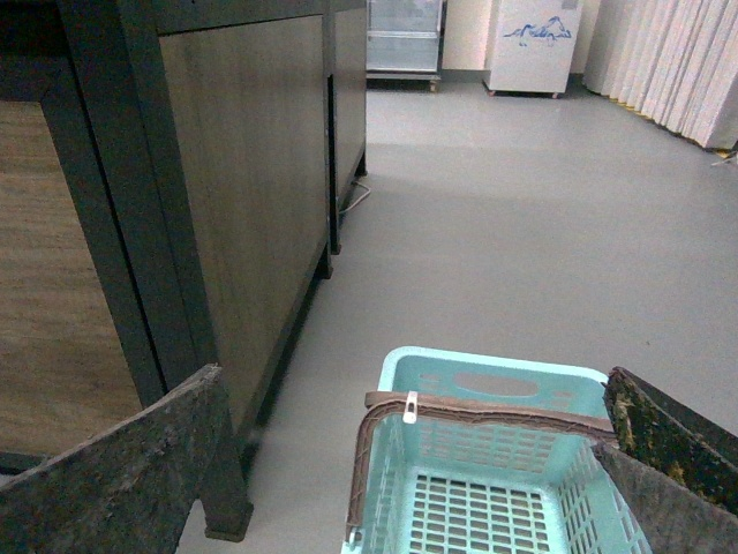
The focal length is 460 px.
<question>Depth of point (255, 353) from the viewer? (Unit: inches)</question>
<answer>~24 in</answer>
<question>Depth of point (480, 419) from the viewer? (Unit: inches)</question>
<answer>~15 in</answer>
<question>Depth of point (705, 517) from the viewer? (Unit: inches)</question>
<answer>~3 in</answer>
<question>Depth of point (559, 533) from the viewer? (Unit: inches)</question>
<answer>~23 in</answer>
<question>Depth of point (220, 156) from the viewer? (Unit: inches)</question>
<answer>~18 in</answer>
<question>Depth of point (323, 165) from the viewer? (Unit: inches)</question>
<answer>~40 in</answer>
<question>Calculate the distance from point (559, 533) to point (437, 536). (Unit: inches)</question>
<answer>~6 in</answer>
